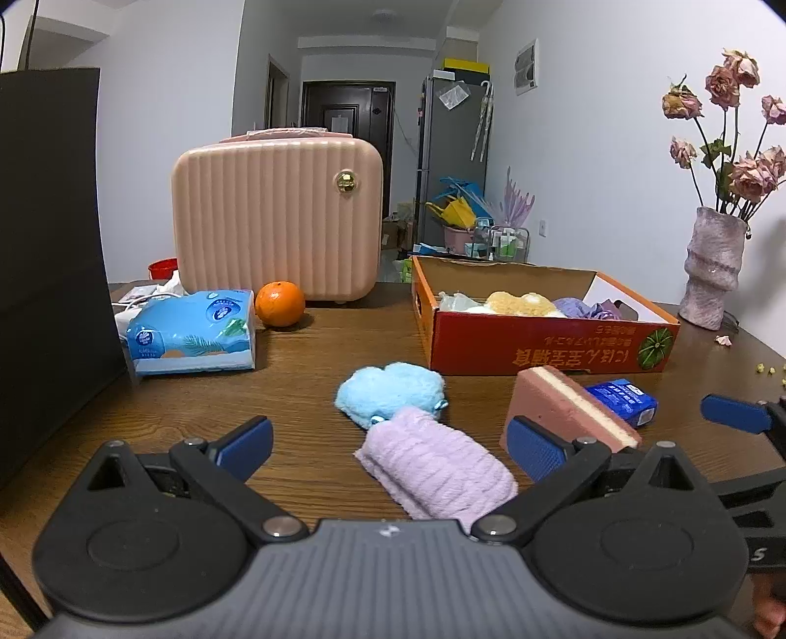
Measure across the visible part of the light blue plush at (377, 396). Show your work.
Actual size ≈ 9.2 cm
Edge pixels: (334, 403), (445, 386)
Size in the image = √((445 − 334)² + (403 − 386)²) = 112 px
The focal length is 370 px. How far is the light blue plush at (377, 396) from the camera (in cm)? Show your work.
Distance = focal length × actual size / size in the image = 370 × 9.2 / 112 = 30.4 cm
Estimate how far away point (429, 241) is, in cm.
309.3
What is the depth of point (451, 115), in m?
2.621
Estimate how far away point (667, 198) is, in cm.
86.3
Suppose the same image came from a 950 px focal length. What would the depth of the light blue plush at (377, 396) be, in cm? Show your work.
Distance = focal length × actual size / size in the image = 950 × 9.2 / 112 = 78.0 cm
